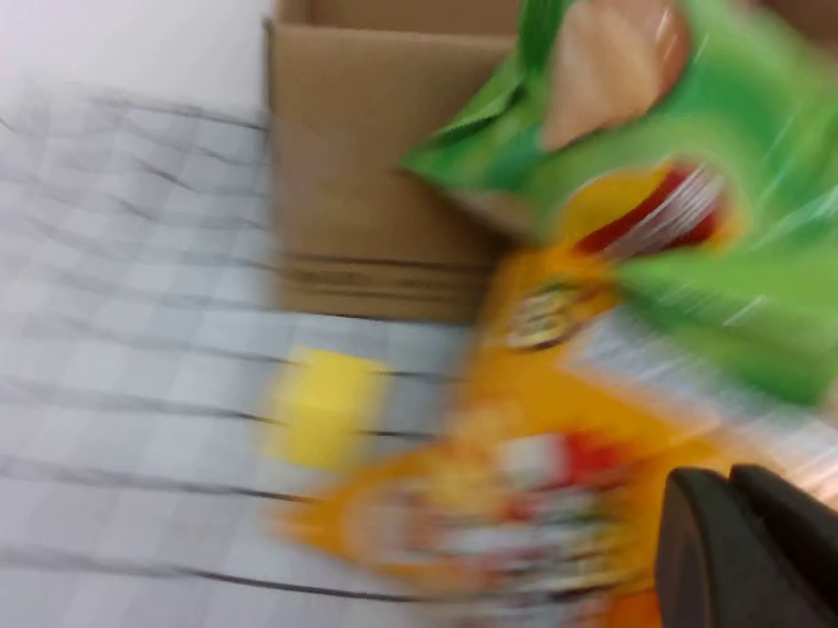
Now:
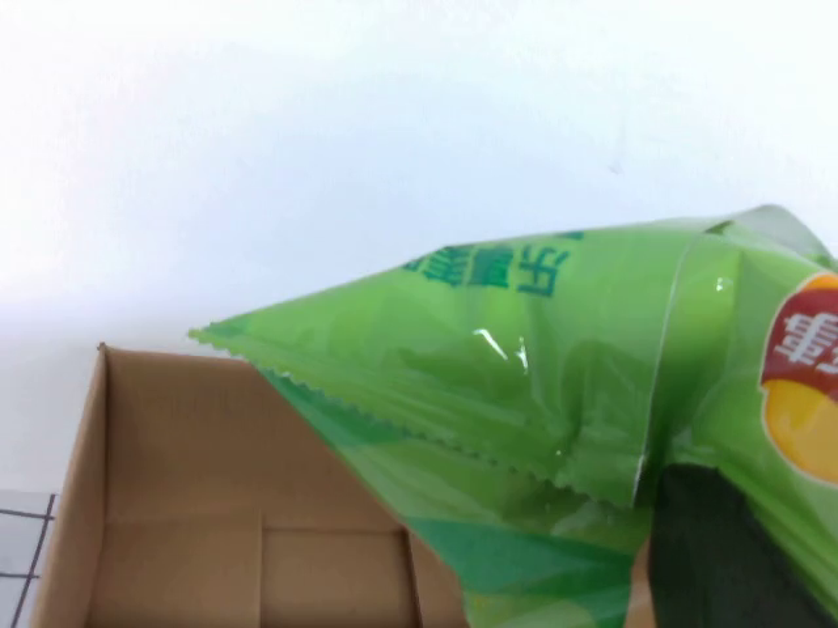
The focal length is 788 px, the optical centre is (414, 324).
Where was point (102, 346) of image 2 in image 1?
out of view
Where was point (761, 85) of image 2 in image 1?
out of view
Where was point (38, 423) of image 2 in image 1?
[242, 27]
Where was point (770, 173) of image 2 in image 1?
out of view
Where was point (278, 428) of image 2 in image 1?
out of view
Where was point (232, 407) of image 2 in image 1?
out of view
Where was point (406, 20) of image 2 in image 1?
out of view
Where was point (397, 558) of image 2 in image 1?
hidden
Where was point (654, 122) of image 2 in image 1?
out of view
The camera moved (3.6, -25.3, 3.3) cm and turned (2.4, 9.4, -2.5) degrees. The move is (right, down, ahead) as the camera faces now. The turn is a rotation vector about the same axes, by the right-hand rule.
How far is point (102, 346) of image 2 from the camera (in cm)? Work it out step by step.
In image 1: out of view, so can't triangulate
Depth ≈ 43.6 cm
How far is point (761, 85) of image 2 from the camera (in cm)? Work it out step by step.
In image 1: out of view, so can't triangulate
Depth ≈ 41.5 cm
